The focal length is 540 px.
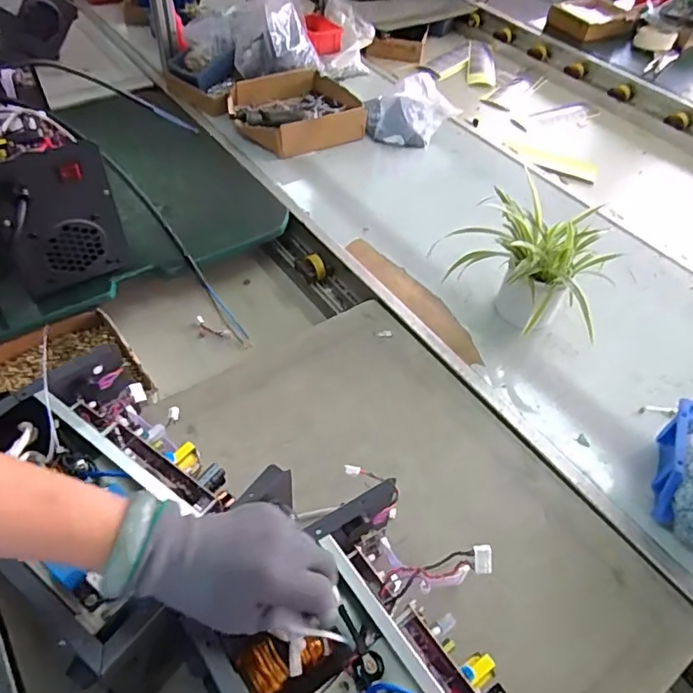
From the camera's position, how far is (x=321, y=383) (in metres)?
0.762

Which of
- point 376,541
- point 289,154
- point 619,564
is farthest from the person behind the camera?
point 289,154

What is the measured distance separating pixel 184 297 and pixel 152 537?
2.115 feet

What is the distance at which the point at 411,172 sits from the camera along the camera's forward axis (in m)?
1.193

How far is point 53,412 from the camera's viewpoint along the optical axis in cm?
54.5

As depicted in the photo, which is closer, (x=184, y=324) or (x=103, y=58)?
(x=184, y=324)

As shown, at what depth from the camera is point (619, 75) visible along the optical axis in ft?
5.181

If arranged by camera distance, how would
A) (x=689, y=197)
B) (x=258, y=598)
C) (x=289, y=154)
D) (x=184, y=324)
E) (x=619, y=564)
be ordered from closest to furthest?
(x=258, y=598) < (x=619, y=564) < (x=184, y=324) < (x=289, y=154) < (x=689, y=197)

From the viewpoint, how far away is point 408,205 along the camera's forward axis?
1.191 meters

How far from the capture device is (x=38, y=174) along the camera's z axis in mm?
707

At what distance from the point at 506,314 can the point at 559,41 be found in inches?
49.93

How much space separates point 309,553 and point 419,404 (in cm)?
38.4

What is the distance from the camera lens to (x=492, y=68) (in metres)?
1.728

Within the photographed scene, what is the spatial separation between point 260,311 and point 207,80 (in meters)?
0.675

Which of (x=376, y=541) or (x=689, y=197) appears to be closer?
(x=376, y=541)

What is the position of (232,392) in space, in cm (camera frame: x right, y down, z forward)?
(-15.7, 6.3, 74.1)

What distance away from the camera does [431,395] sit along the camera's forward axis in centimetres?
74.6

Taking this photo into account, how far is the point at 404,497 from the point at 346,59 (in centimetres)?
114.0

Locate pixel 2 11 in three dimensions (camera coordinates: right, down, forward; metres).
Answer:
(-0.810, -0.789, 1.273)

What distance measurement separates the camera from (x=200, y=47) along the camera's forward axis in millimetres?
1242

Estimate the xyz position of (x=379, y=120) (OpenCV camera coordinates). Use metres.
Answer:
(0.073, -0.499, 1.195)

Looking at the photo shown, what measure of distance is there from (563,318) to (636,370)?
13.1cm
